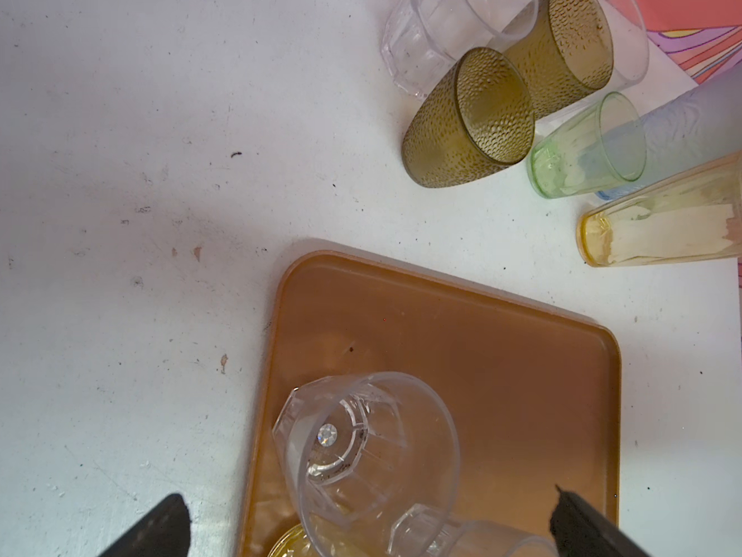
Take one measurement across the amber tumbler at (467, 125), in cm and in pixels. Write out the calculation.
True size: about 7.1 cm
Edge pixels: (430, 93), (511, 164)
Size in pixels = sqrt((511 - 430)^2 + (164 - 93)^2) = 108 px
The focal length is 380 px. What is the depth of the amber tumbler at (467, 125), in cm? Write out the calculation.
Distance from the camera = focal length * true size / size in pixels = 380 * 7.1 / 108 = 25.0 cm
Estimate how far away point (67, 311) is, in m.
0.19
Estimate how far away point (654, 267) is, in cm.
48.7
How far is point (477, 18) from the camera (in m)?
0.24
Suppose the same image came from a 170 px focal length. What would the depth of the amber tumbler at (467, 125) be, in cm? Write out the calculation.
Distance from the camera = focal length * true size / size in pixels = 170 * 7.1 / 108 = 11.2 cm
